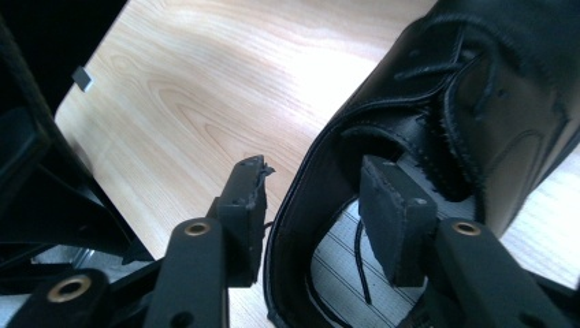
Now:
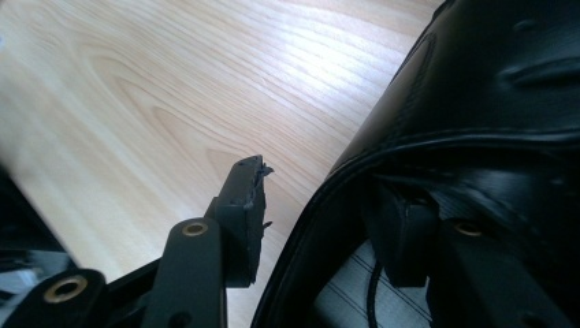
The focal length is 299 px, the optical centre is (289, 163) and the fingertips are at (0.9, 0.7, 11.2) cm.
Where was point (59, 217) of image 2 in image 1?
[129, 209]
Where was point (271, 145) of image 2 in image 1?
[292, 147]
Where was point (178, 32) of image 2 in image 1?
[224, 70]
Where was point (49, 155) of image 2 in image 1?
[124, 162]
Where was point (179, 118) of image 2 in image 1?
[224, 131]
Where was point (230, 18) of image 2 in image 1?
[263, 58]
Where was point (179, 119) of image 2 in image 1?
[224, 132]
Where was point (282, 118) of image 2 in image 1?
[300, 127]
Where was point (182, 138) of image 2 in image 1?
[225, 145]
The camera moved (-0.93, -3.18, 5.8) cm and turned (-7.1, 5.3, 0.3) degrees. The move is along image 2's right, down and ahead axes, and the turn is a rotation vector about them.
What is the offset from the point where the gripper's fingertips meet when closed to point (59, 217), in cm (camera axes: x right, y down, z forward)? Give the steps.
In image 1: (129, 209)
Lens distortion: small
Corrected for the turn = (129, 209) rotated by (7.1, -5.3, -0.3) degrees = (94, 174)
Parallax in y = 174 - 217 = -43 px
Pixels from centre = 174 - 163 = 11 px
Depth = (focal length * move down - pixels from centre * move ahead) / parallax = (299 * (-3.18) - 11 * 5.8) / (-43) = (-950.82 - 63.8) / (-43) = -1014.62 / (-43) = 23.6 cm
Right of the camera: about -18.4 cm
Down from the camera: about 4.3 cm
From the fingertips = (right, down, depth) - fingertips = (-18.4, 4.3, 23.6) - (0.9, 0.7, 11.2) = (-19.3, 3.6, 12.4) cm
Would closing now pinch that exact spot? no
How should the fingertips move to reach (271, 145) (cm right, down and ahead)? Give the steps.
In image 1: (292, 147)
Lens distortion: small
Corrected for the turn = (292, 147) rotated by (7.1, -5.3, -0.3) degrees = (264, 109)
Parallax in y = 109 - 145 = -36 px
Pixels from centre = 109 - 163 = -54 px
Depth = (focal length * move down - pixels from centre * move ahead) / parallax = (299 * (-3.18) - (-54) * 5.8) / (-36) = (-950.82 - (-313.2)) / (-36) = -637.62 / (-36) = 17.7 cm
Right of the camera = (x - centre x) * depth / focal length = (271 - 289) * 17.7 / 299 = -1.1 cm
Down from the camera = (y - centre y) * depth / focal length = (145 - 163) * 17.7 / 299 = -1.1 cm
From the fingertips = (right, down, depth) - fingertips = (-1.1, -1.1, 17.7) - (0.9, 0.7, 11.2) = (-2.0, -1.8, 6.5) cm
Would closing now pinch that exact spot? no
